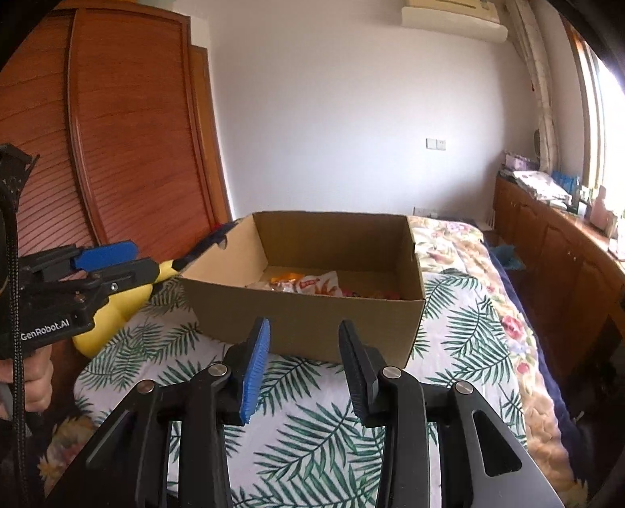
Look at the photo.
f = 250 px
When the wooden wardrobe at (x=110, y=135) and the surface at (x=506, y=353) are compared by distance to the camera, the closer is the surface at (x=506, y=353).
Between the surface at (x=302, y=141) and the open cardboard box at (x=306, y=311), the greater distance from the camera belongs to the surface at (x=302, y=141).
Looking through the camera, the floral quilt at (x=446, y=239) is about 1110 mm away.
